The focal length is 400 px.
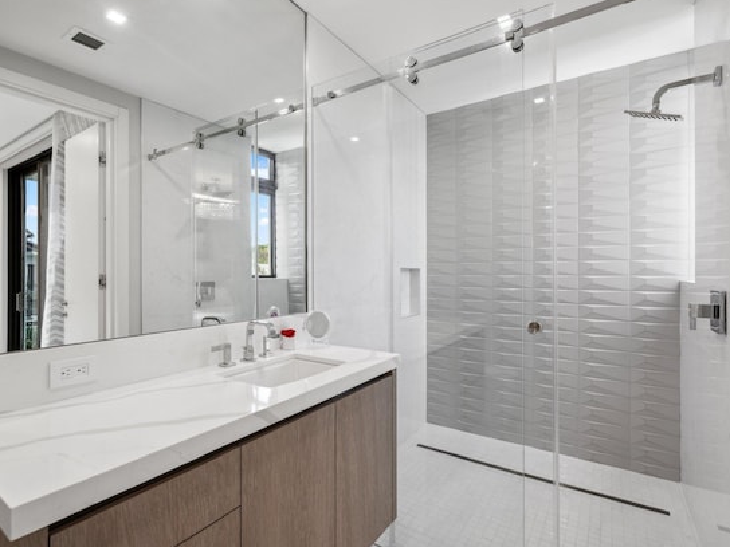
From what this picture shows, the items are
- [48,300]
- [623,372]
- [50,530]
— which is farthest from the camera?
[623,372]

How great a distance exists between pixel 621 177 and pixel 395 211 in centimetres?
147

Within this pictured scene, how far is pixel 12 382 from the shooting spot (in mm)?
1014

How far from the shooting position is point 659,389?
7.69 ft

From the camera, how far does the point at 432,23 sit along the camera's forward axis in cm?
208

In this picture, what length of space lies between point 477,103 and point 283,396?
1.52 meters

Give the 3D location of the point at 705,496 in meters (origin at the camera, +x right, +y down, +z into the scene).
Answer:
(1.48, 0.97, 1.72)

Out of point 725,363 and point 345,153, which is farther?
point 345,153

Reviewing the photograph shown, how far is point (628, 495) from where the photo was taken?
2.20m

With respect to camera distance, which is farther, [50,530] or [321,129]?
[321,129]

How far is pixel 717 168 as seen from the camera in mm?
1586

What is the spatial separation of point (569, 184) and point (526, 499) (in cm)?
187

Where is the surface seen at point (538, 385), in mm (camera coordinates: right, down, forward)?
(785, 507, 1790)

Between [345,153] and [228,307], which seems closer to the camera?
[228,307]

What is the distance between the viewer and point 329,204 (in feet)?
6.89

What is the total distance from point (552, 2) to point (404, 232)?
130cm

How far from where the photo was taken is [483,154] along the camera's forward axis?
182 centimetres

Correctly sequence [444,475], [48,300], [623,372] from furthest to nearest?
1. [623,372]
2. [444,475]
3. [48,300]

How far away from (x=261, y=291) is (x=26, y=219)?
88 cm

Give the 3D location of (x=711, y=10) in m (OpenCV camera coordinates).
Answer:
(1.42, -1.08, 1.64)

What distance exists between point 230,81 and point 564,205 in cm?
210

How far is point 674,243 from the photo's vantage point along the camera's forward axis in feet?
7.56

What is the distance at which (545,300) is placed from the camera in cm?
179
